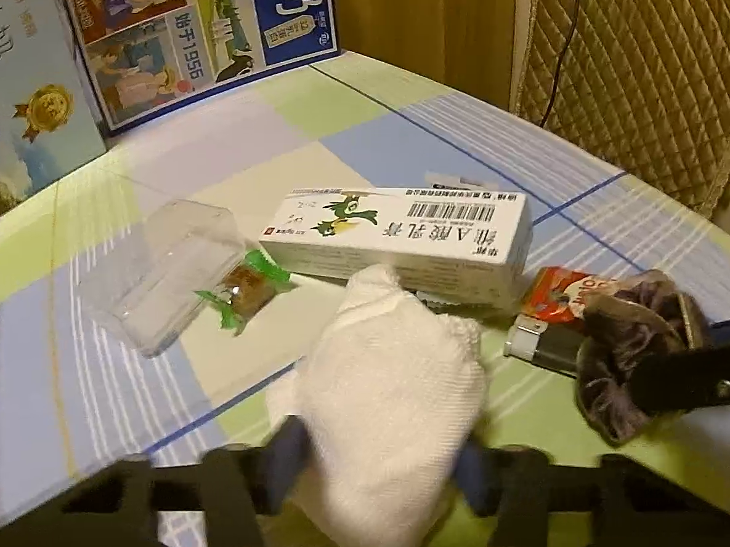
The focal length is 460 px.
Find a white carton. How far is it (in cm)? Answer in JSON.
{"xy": [408, 235], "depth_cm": 18.5}
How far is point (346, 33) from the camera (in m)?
0.570
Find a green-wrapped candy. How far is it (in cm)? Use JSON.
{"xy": [248, 290], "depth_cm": 21.8}
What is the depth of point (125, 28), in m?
0.332
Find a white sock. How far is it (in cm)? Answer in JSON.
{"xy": [396, 381], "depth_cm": 13.4}
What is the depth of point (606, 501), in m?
0.071
